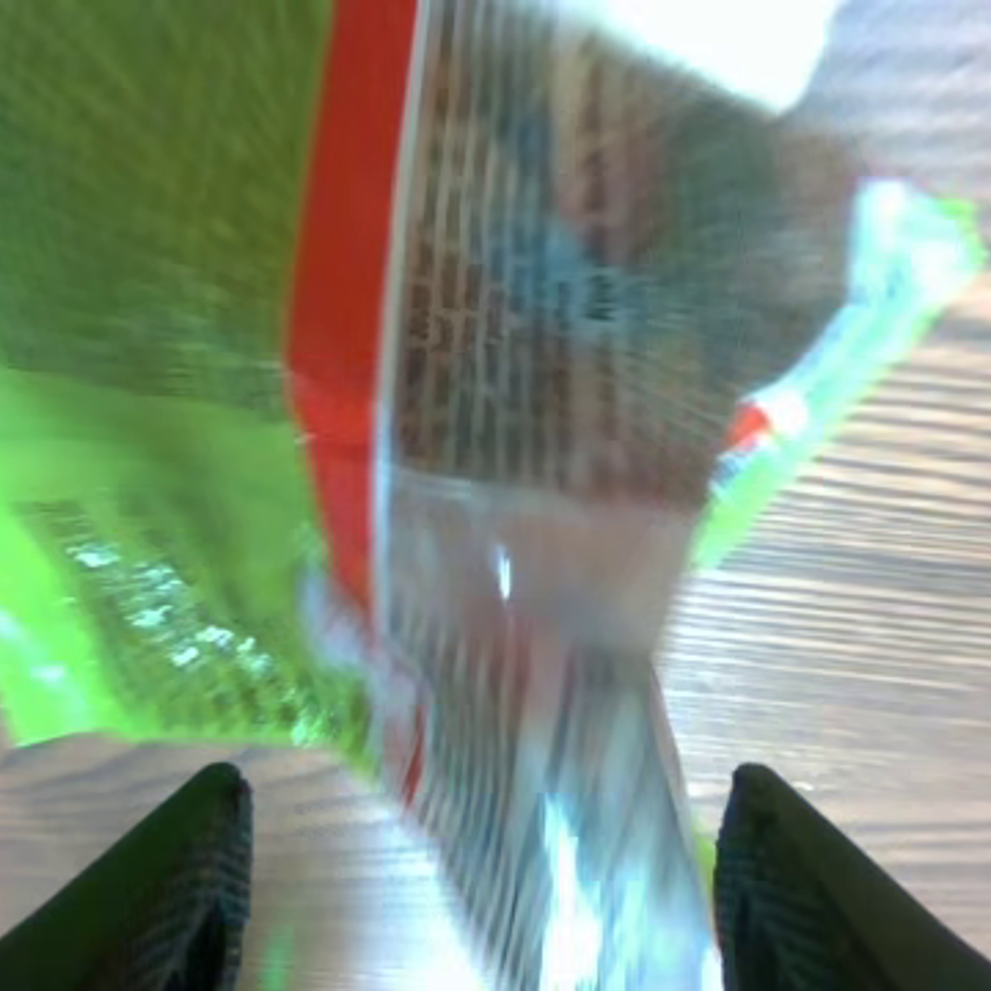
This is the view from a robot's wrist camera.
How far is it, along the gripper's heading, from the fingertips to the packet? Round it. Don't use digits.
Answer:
Eleven centimetres.
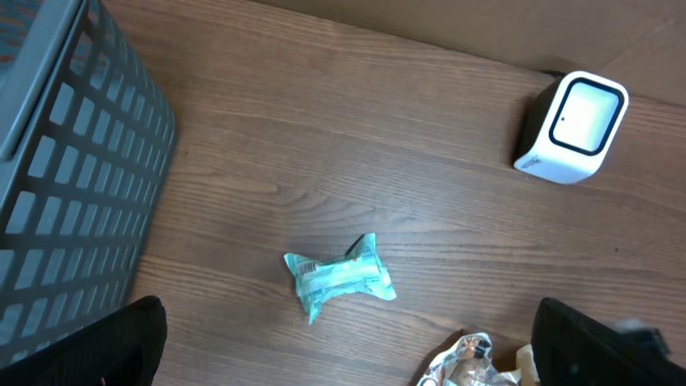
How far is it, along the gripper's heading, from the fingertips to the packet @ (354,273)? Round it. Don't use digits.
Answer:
Twenty-five centimetres.
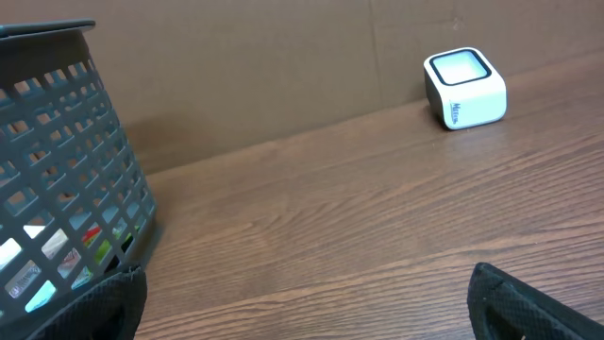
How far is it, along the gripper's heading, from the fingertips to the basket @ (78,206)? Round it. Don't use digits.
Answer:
Seventeen centimetres.
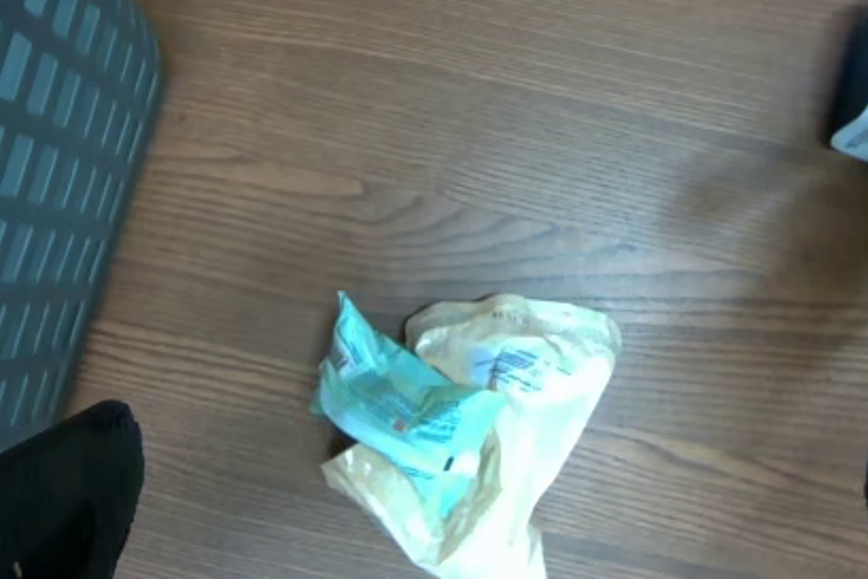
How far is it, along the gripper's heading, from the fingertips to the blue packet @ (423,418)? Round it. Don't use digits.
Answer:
Twenty-one centimetres.
